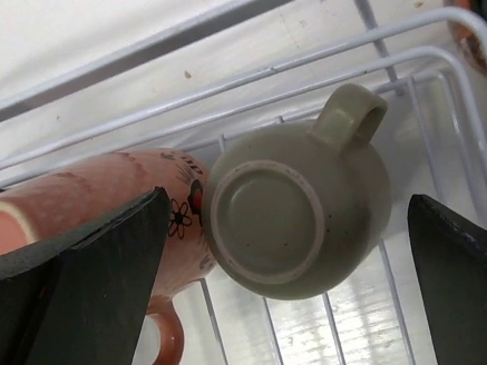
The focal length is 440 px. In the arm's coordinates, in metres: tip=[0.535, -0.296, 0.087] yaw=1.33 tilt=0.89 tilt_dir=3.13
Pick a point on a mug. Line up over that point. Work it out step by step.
Mug: at (298, 193)
Where the gripper would land: (287, 202)
Error right in the picture ≈ 0.008 m
Error up in the picture ≈ 0.005 m
Picture right, in the arm's axes = (cos(yaw), sin(yaw)) = (cos(1.33), sin(1.33)) = (0.238, 0.971)
Picture up, in the arm's axes = (-sin(yaw), cos(yaw)) = (-0.971, 0.238)
Move = error right × picture right + error up × picture up = 0.008 × (0.238, 0.971) + 0.005 × (-0.971, 0.238) = (-0.003, 0.009) m
Target = tip + move = (0.535, -0.296) + (-0.003, 0.009) = (0.532, -0.287) m
Length of the move = √((-0.003)² + 0.009²) = 0.009 m
Lined up before the move (within 0.02 m)? 0.009 < 0.02, so yes
